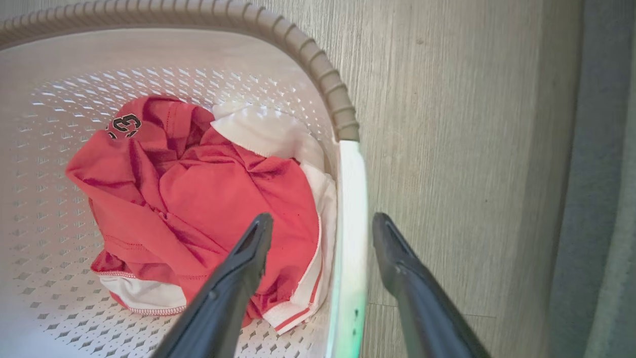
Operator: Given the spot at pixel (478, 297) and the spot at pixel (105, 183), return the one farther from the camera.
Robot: The spot at pixel (478, 297)
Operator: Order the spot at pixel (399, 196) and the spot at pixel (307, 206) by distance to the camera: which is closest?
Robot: The spot at pixel (307, 206)
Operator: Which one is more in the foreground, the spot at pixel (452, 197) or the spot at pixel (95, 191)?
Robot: The spot at pixel (95, 191)
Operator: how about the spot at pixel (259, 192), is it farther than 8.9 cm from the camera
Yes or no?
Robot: Yes
